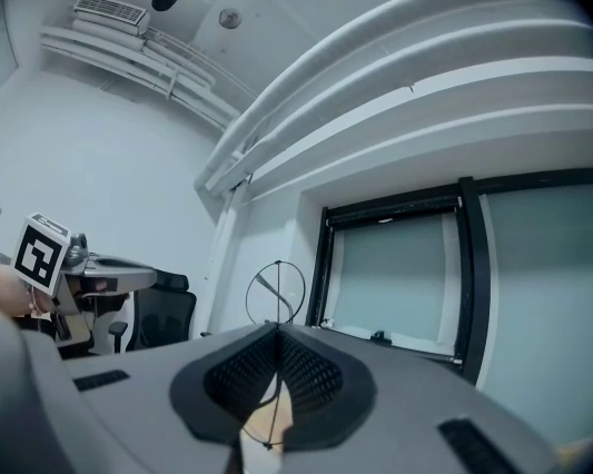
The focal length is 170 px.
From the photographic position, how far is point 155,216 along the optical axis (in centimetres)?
129.0

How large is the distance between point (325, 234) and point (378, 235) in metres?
0.369

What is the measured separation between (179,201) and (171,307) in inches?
40.86

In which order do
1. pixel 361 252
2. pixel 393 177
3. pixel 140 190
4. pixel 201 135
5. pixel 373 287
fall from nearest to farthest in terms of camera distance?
1. pixel 393 177
2. pixel 373 287
3. pixel 361 252
4. pixel 140 190
5. pixel 201 135

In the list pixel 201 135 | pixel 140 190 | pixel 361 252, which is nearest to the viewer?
pixel 361 252

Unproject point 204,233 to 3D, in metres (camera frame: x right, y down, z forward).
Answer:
(-0.984, -0.048, 1.641)

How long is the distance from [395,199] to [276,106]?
0.853 m

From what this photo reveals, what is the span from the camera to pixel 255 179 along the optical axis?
1468 millimetres

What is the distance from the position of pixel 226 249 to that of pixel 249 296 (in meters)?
0.457

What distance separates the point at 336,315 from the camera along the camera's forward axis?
102.9 cm

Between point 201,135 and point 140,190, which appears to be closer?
point 140,190

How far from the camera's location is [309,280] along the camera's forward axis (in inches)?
43.45

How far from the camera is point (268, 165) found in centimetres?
136.9

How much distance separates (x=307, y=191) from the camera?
1.123 meters

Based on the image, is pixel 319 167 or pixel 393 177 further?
pixel 319 167

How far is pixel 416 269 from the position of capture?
804 millimetres

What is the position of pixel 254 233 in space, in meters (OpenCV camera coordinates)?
(-0.370, -0.036, 1.437)

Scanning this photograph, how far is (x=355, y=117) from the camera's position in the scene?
0.803 metres

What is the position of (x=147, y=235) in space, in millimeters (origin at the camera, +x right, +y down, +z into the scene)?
(-1375, -30, 1224)

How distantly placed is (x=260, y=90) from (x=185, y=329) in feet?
8.782

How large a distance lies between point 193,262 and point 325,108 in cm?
169.0

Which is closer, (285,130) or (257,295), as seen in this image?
(285,130)

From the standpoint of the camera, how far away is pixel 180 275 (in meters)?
1.279
